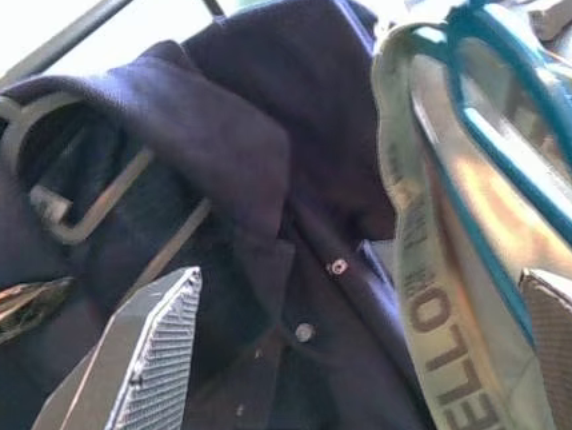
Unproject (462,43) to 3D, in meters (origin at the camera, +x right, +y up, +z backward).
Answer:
(0.053, 0.052, -0.159)

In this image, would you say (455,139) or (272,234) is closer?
(455,139)

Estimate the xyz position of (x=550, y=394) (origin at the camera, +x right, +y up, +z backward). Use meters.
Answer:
(0.048, -0.032, -0.094)

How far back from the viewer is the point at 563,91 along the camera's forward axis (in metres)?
0.11

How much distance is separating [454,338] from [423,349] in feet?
0.05

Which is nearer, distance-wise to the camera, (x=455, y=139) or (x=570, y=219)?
(x=570, y=219)

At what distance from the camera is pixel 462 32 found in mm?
155

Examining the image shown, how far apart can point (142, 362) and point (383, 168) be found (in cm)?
15.4

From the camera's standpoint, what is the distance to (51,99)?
1.052 feet

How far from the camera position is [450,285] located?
20.4cm

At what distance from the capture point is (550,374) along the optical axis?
94 mm

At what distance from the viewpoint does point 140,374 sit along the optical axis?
0.252ft

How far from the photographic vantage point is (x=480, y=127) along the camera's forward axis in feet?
0.51

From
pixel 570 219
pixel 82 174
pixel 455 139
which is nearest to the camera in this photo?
pixel 570 219

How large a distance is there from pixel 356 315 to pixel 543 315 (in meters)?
0.29

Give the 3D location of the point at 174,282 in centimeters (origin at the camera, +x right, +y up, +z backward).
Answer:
(-2.1, -1.2, -10.2)

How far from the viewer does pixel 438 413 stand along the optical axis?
0.21 m

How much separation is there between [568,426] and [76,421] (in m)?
0.08

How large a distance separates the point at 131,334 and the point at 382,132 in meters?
0.15

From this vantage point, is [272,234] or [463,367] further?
[272,234]

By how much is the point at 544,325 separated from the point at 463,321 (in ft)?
0.36

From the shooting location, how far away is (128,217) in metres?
0.34

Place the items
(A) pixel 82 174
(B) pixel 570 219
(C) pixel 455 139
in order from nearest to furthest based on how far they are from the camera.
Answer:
1. (B) pixel 570 219
2. (C) pixel 455 139
3. (A) pixel 82 174
